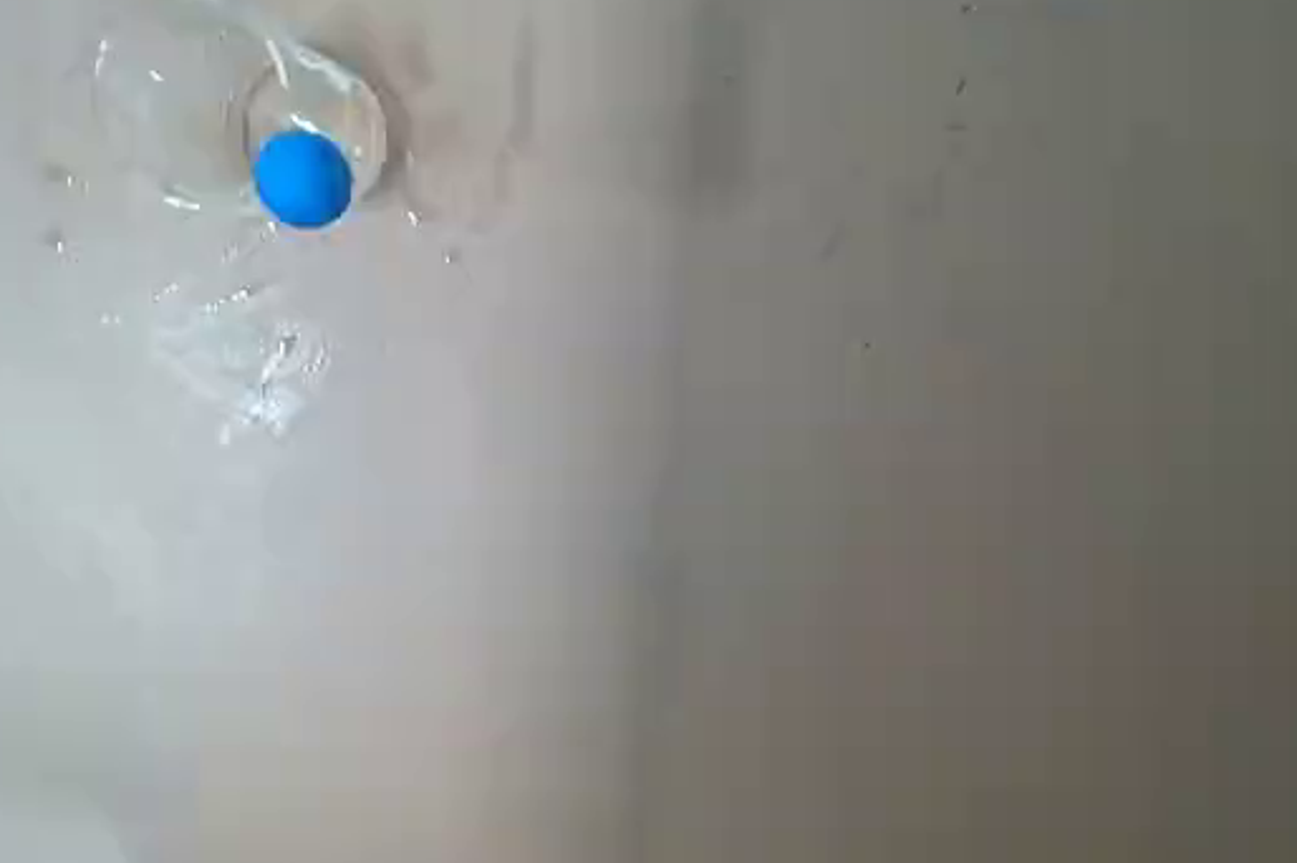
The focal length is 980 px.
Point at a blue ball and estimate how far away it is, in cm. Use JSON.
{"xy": [304, 180], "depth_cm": 34.8}
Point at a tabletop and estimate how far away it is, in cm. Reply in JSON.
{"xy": [844, 571], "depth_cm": 56.6}
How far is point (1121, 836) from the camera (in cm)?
58.3
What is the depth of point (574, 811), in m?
0.623
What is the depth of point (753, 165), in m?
0.517
